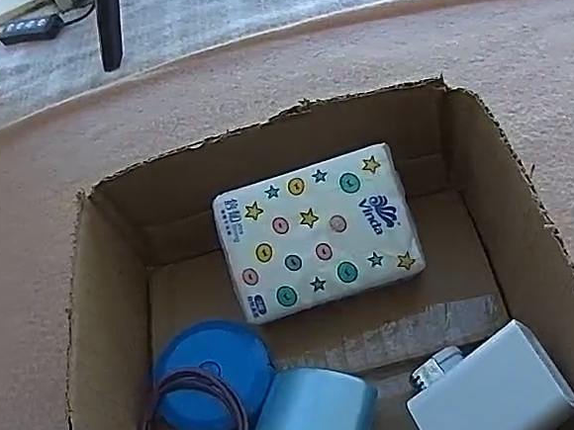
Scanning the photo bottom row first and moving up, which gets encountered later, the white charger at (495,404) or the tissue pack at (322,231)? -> the tissue pack
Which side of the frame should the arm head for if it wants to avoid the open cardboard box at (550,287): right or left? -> left
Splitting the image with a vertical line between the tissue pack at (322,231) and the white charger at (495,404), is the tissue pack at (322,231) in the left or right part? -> left
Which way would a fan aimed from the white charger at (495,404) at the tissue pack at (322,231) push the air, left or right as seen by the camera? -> left
